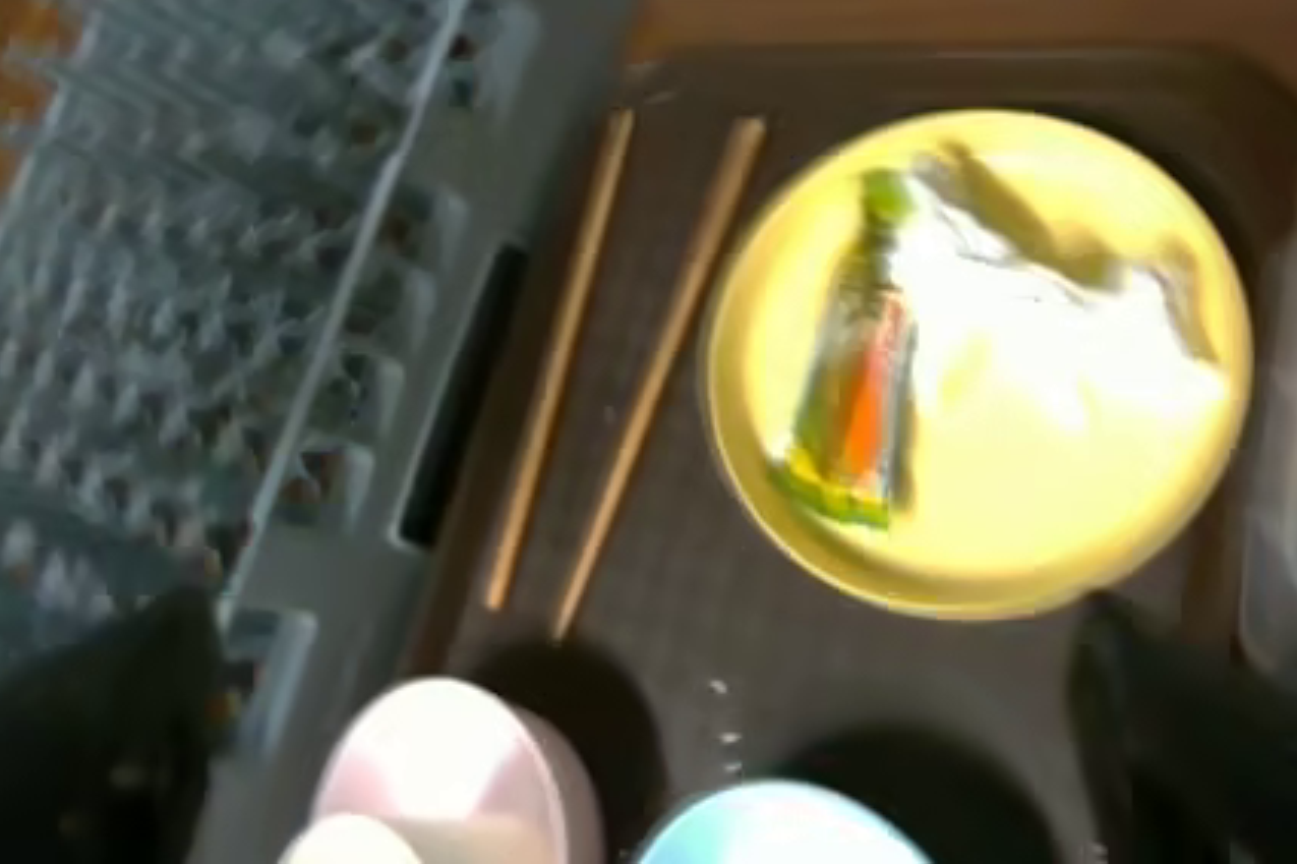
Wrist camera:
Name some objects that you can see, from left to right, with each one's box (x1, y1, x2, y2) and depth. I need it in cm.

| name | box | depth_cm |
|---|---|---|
| pink cup | [314, 678, 601, 864] | 39.2 |
| wooden chopstick | [485, 110, 635, 611] | 44.5 |
| wooden chopstick | [552, 119, 766, 638] | 43.7 |
| yellow plate | [702, 110, 1251, 620] | 33.5 |
| snack packet | [775, 171, 919, 528] | 36.6 |

